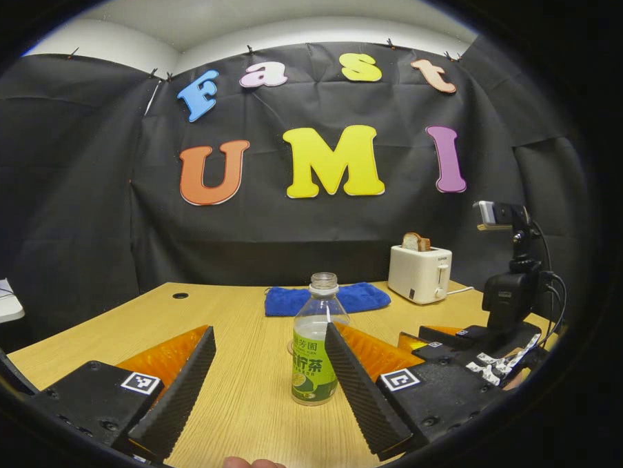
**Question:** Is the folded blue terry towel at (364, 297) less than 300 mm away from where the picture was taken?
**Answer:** Nope

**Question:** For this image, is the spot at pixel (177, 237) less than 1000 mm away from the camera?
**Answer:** Yep

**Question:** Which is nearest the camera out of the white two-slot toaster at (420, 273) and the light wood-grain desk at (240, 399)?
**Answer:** The light wood-grain desk

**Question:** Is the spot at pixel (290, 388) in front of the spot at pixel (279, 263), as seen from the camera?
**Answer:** Yep

